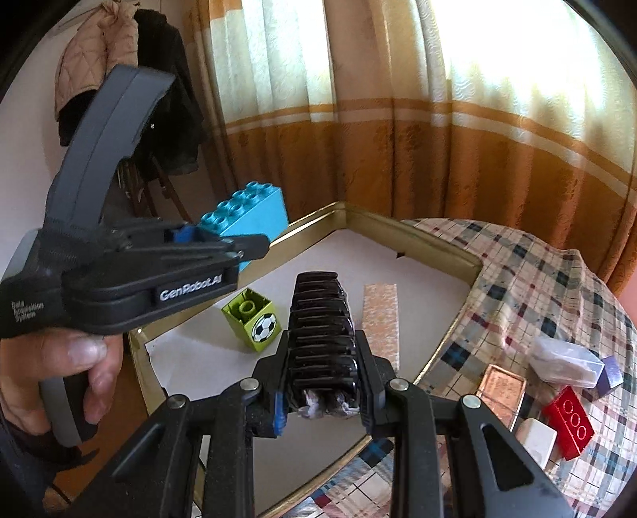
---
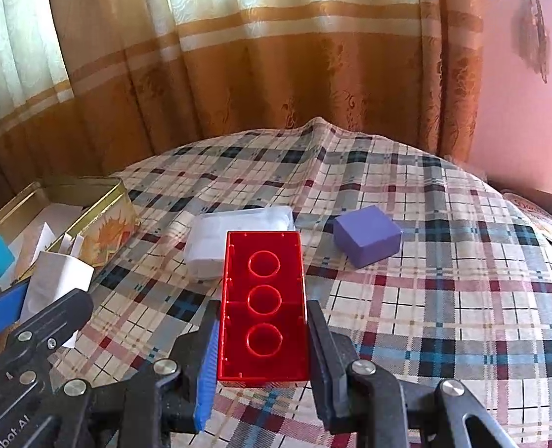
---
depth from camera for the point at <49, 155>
88.2 cm
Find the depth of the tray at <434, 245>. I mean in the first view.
23.7 cm
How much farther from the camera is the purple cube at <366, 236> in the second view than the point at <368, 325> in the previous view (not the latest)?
4.1 cm
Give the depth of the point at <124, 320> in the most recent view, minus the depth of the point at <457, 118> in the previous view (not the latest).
-23.7 cm
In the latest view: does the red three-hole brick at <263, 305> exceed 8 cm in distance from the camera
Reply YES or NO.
YES
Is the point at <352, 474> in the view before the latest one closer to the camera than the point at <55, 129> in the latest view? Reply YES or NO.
YES
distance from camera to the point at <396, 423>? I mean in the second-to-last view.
6.4 cm
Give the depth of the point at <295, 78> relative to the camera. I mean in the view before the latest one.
69.9 cm
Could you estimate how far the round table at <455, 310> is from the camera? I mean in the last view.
15.7 cm
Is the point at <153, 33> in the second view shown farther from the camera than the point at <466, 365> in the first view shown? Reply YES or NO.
YES
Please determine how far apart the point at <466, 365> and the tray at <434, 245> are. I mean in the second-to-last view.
12.6 cm
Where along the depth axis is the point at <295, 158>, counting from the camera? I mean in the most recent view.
34.2 cm
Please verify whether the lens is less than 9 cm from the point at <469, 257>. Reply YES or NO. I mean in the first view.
NO
